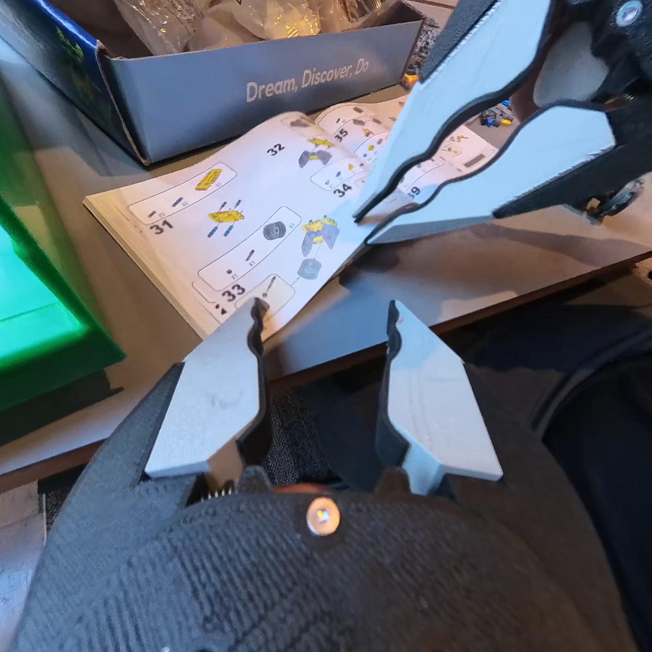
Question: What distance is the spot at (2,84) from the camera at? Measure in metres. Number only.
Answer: 0.187

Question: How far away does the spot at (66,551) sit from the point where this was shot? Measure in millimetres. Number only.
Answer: 49

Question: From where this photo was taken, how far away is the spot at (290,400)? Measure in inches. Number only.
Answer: 31.7

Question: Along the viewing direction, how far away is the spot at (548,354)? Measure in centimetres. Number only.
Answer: 29.7

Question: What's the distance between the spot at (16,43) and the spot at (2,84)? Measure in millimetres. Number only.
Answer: 31

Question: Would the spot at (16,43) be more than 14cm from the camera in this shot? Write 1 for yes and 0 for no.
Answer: 1

